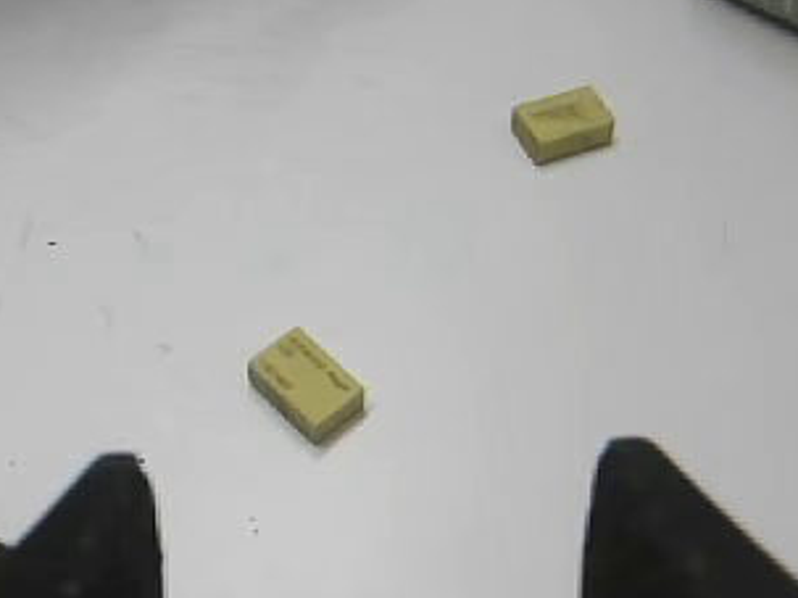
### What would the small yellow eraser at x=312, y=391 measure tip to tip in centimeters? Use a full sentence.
Based on the photo, the length of the small yellow eraser at x=312, y=391 is estimated at 3.4 centimetres.

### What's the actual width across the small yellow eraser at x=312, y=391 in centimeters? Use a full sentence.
For the small yellow eraser at x=312, y=391, the width is 2.2 centimetres.

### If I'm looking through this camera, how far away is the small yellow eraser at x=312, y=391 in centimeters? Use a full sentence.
Looking through the camera, the small yellow eraser at x=312, y=391 is about 38.3 centimetres away.

